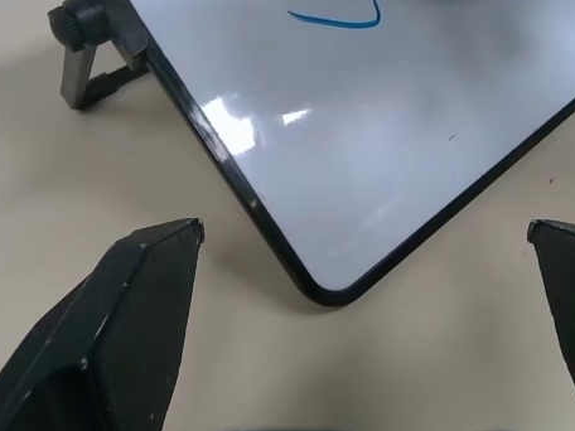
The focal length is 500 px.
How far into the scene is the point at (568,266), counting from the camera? 8.7 cm
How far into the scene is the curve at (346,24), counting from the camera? 16.3 cm
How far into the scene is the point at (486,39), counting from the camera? 18.2 cm
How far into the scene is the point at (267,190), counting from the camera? 14.6 cm
